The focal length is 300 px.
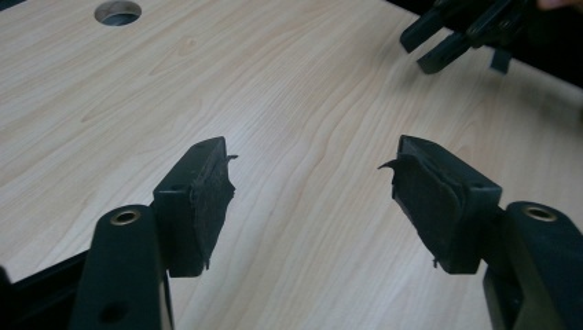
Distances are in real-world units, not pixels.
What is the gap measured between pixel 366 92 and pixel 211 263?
0.747ft

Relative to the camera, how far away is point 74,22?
0.320 metres

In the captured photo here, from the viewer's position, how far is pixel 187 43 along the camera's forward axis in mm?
324

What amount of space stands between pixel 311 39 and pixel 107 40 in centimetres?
22.3

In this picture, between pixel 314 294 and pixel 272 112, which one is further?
pixel 272 112

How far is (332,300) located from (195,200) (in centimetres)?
16.1

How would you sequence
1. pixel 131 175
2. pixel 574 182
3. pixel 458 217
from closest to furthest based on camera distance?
pixel 458 217, pixel 131 175, pixel 574 182

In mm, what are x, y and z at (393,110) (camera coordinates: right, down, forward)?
(107, -56, 308)

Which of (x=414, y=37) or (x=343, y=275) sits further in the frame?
(x=414, y=37)

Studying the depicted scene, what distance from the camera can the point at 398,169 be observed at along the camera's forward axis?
4.08 inches

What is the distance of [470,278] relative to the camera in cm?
22.3

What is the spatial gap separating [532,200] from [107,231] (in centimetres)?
33.2

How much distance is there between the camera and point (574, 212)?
0.268 meters

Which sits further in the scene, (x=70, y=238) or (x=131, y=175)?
(x=131, y=175)

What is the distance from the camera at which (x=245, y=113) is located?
0.925 feet

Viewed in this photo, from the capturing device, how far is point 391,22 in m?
0.397

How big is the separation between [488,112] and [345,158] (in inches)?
7.30

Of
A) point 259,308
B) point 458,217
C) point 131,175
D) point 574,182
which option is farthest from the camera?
point 574,182

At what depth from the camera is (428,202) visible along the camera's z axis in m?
0.086

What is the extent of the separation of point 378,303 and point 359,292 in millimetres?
15

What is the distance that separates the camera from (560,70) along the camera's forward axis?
15.04 inches

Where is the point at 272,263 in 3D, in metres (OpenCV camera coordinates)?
(-0.012, 0.071, 0.212)

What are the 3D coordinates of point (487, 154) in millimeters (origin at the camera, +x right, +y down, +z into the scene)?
(194, -9, 291)
